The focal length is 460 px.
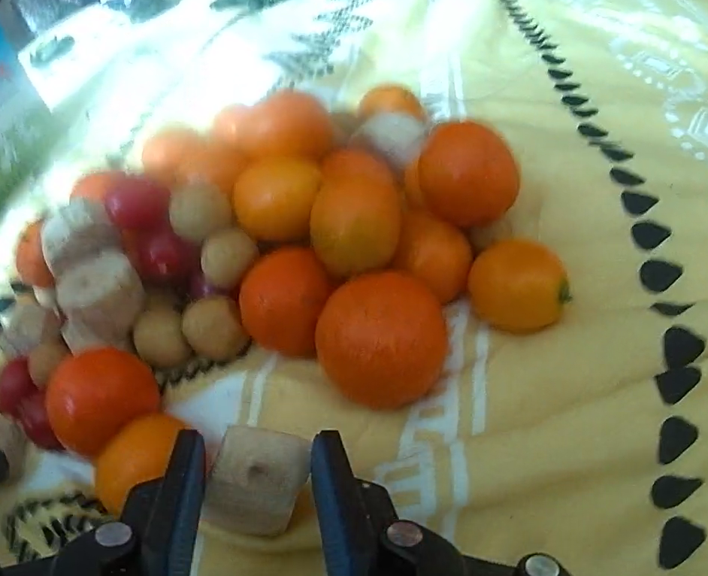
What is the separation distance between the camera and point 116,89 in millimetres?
378

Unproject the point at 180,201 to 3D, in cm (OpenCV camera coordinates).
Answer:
(-6.6, -3.5, 16.9)

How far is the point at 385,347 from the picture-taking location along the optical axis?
138 millimetres

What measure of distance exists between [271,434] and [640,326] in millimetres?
124

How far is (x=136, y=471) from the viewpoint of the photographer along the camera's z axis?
0.403 ft

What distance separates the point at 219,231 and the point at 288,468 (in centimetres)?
9.7

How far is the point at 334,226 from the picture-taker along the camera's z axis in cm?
15.6

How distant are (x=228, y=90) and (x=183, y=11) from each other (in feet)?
1.397

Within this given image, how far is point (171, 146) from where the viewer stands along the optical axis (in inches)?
10.33

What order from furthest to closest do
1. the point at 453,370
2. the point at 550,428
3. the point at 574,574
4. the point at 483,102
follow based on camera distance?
the point at 483,102 > the point at 453,370 > the point at 550,428 > the point at 574,574

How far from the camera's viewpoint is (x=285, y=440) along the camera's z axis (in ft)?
0.390

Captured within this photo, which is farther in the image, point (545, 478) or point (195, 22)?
point (195, 22)

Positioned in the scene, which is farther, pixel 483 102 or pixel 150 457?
pixel 483 102

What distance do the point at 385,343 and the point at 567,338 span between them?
6.4 centimetres

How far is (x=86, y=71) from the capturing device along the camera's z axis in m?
0.494

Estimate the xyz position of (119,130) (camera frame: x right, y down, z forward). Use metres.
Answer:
(-0.181, -0.133, 0.324)

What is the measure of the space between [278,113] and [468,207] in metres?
0.085

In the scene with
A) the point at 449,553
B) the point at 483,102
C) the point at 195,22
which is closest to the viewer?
the point at 449,553

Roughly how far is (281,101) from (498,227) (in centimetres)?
10.0

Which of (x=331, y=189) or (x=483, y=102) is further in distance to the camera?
(x=483, y=102)

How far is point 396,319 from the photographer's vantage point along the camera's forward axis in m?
0.140

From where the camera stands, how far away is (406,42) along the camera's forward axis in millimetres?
333

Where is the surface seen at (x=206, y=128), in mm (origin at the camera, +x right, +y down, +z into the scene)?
(-97, -113, 297)
